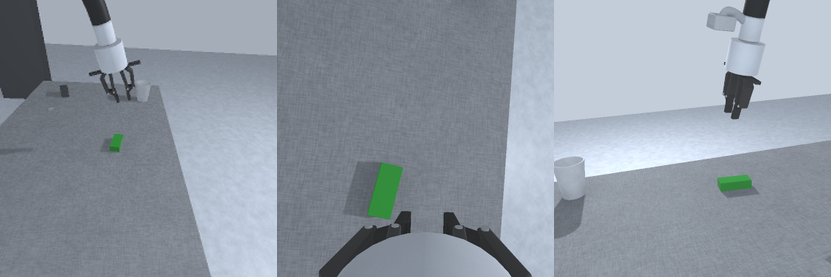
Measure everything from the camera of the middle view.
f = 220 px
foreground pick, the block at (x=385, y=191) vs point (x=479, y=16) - The block at (x=385, y=191)
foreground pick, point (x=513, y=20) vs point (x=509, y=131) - Point (x=513, y=20)
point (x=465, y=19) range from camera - 36 centimeters
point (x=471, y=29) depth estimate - 36 centimeters
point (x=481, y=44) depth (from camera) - 36 centimeters
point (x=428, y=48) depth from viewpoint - 34 centimeters
